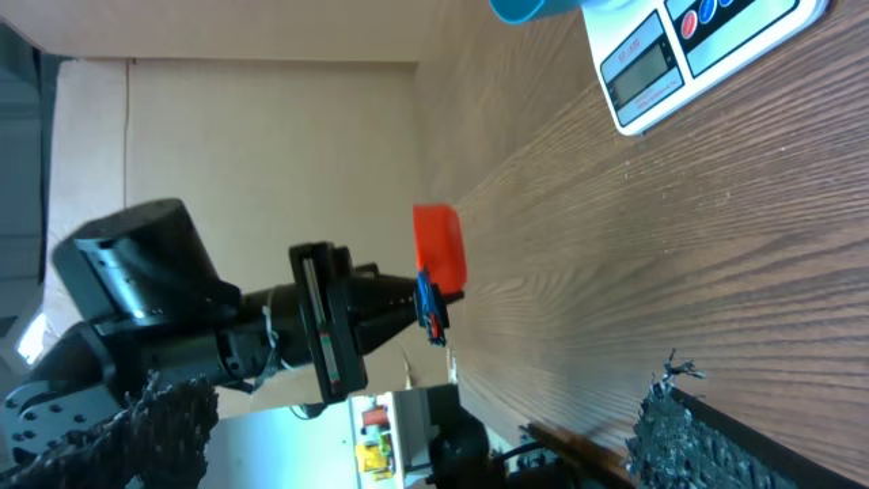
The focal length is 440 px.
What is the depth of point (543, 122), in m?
0.49
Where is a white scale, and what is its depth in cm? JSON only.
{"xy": [671, 45], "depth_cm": 28.3}
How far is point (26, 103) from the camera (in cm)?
255.3
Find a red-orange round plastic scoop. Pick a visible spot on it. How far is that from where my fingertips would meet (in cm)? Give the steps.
Where the fingertips would meet: pixel (429, 404), depth: about 9.5 cm
Red-orange round plastic scoop: pixel (439, 243), depth: about 27.1 cm
Ahead = object depth - fingertip depth = 27.1 - 9.5 = 17.6 cm
Right of the fingertips: about 0.5 cm
Down from the fingertips: about -3.4 cm
Total distance = sqrt(ahead^2 + right^2 + down^2) = sqrt(17.6^2 + 0.5^2 + (-3.4)^2) = 17.9 cm
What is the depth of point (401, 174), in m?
1.05
